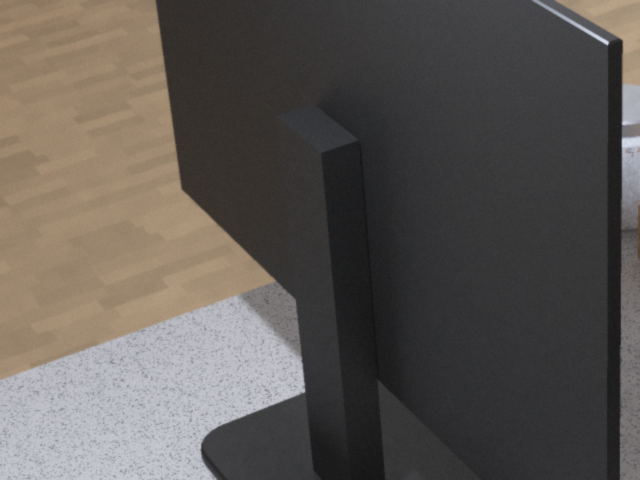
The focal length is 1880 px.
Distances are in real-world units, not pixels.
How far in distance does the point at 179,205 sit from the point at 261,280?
299 mm

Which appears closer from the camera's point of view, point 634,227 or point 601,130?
point 601,130

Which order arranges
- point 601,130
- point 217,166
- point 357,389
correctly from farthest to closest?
point 217,166 > point 357,389 > point 601,130

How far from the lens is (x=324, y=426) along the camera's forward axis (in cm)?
121.4

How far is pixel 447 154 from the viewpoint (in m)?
0.994

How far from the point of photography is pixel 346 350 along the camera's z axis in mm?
1152

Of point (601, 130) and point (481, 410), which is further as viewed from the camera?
point (481, 410)

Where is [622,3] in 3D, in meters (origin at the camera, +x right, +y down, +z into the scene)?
(0.619, -0.484, 3.843)

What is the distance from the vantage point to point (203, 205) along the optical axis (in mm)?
1369

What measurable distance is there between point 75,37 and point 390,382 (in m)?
2.851

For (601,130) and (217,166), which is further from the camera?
(217,166)

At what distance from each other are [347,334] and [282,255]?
5.05 inches

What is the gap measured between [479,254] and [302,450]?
327 millimetres

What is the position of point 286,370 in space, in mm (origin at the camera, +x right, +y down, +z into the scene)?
(-25, 96, 1376)

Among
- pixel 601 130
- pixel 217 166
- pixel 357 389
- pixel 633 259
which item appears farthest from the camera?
pixel 633 259

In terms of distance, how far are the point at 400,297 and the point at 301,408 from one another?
236 millimetres

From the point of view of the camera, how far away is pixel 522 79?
898 millimetres

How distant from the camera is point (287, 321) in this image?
143.0 centimetres

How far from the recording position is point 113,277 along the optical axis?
311.3 centimetres

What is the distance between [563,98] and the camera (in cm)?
87.0

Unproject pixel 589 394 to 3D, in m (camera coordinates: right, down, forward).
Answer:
(0.135, 0.077, 0.939)

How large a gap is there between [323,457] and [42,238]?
2064 millimetres

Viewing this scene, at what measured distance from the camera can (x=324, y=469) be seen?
124.0cm
